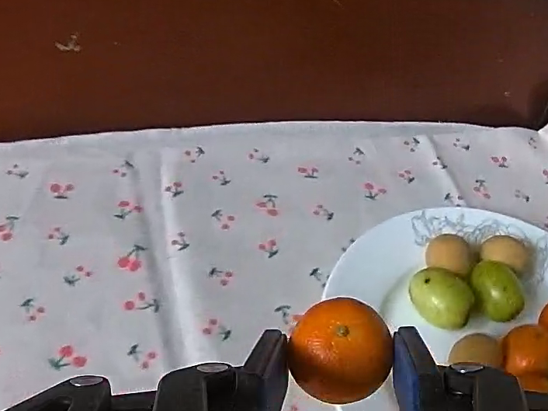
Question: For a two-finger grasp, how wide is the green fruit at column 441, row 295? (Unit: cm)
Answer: approximately 3.5cm

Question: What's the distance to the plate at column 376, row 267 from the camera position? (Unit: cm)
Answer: approximately 31.1cm

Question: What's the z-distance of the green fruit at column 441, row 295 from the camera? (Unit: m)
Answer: approximately 0.288m

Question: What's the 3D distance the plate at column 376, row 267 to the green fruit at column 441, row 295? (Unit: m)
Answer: approximately 0.042m

